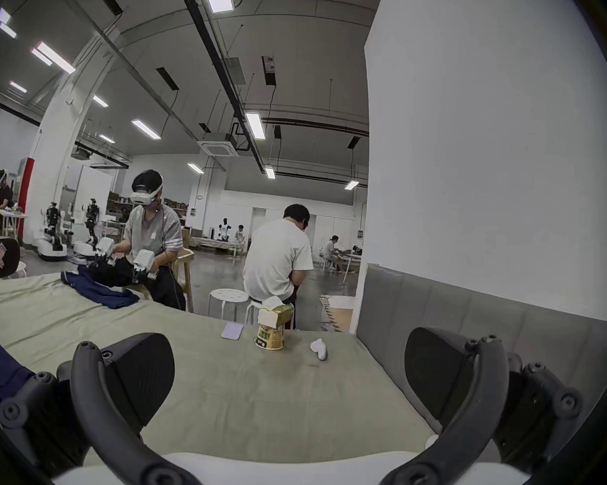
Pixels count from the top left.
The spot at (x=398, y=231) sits 0.985 m from the camera.
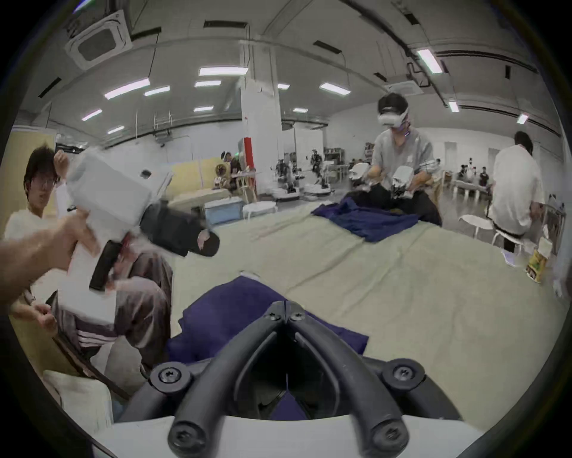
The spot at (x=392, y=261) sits 0.462 m from the camera.
